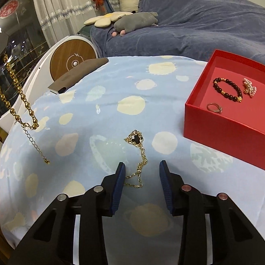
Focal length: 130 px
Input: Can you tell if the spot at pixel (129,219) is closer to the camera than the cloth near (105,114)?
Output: yes
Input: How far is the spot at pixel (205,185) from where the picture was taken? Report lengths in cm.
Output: Around 9.7 centimetres.
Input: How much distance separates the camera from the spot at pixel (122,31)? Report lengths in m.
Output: Looks like 0.780 metres.
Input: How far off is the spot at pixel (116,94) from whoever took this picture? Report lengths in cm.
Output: The depth is 22.3 centimetres.
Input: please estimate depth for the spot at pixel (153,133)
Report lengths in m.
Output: Estimated at 0.150 metres.
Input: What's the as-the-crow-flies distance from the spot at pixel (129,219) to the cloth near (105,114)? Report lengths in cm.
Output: The distance is about 15.3 centimetres.
